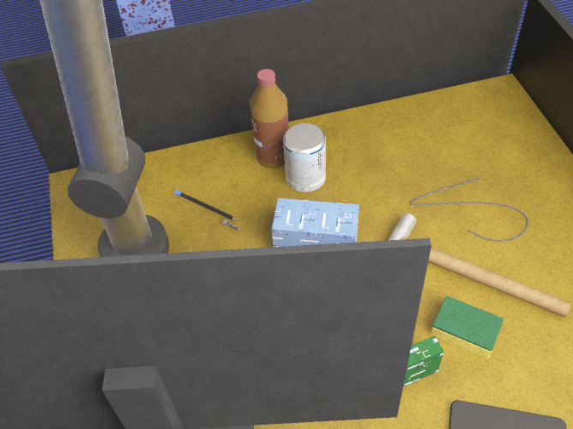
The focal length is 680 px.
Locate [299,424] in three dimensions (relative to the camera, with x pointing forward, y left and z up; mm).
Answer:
(972, -19, -300)

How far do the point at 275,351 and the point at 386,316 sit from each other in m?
0.128

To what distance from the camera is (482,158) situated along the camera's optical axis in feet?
4.195

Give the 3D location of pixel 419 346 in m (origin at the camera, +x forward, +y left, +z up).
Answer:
(0.966, -0.190, -0.187)

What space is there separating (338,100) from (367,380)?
776 millimetres

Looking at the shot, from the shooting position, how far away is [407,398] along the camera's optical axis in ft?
3.241

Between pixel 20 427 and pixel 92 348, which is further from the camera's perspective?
pixel 20 427

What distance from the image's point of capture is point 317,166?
1.198 meters

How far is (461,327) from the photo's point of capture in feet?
3.359

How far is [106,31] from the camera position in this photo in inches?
32.37

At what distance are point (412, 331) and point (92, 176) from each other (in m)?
0.518

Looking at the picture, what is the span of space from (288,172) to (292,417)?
0.494 meters

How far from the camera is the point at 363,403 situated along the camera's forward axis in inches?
32.74

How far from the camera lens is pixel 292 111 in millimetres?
1416

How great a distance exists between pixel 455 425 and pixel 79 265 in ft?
1.995

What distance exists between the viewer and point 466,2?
1318 mm

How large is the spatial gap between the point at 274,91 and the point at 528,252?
1.669 ft

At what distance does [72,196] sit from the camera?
1003 millimetres

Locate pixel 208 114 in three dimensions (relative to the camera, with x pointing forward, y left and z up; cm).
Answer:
(136.5, 15.7, 20.1)
